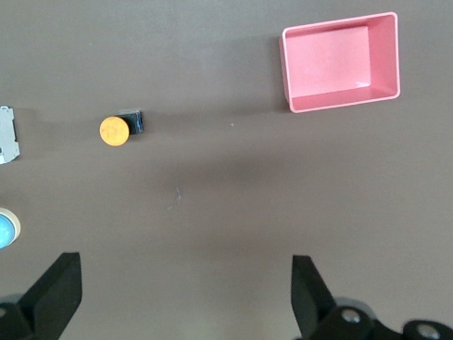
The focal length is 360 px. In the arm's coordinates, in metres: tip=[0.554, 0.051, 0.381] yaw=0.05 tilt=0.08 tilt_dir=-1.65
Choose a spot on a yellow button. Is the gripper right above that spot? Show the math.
Yellow button: at (113, 127)
Going straight down, the gripper lands at: (206, 123)
Error right in the image ~ -0.119 m
Error up in the image ~ 0.009 m
Image right, in the arm's axes = (cos(yaw), sin(yaw)) = (cos(0.05), sin(0.05)) = (0.999, 0.050)
Image up, in the arm's axes = (-sin(yaw), cos(yaw)) = (-0.050, 0.999)
Move = error right * image right + error up * image up = -0.119 * (0.999, 0.050) + 0.009 * (-0.050, 0.999) = (-0.119, 0.003) m
Goal = tip + move = (0.554, 0.051) + (-0.119, 0.003) = (0.435, 0.054) m
Distance to move = sqrt((-0.119)**2 + 0.003**2) = 0.119 m
Lined up (within 0.02 m)? 0.119 >= 0.02, so no
